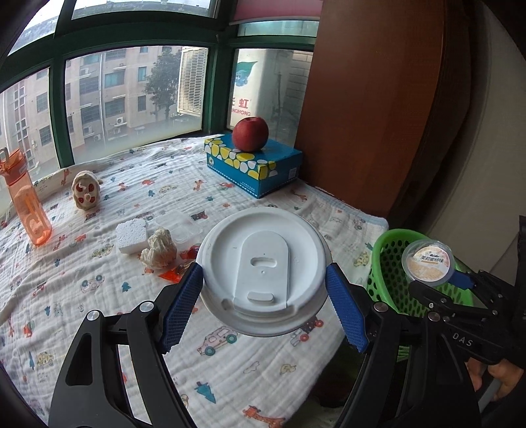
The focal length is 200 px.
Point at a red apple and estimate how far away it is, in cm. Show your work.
Pixel: (250, 130)
Edges: (231, 134), (269, 134)
Size in the image = 269 - 231 = 38 px
True size ≈ 8.7 cm
Distance = focal length · true size / size in the image = 200 · 8.7 / 38 = 45.8 cm
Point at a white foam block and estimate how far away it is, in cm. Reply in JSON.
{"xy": [131, 235], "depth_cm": 29.1}
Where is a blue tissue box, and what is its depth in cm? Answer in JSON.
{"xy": [253, 168], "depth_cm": 42.0}
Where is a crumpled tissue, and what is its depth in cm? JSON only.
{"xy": [159, 247], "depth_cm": 25.9}
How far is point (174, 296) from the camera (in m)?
0.080
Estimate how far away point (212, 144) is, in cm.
49.6
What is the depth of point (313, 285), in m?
0.108
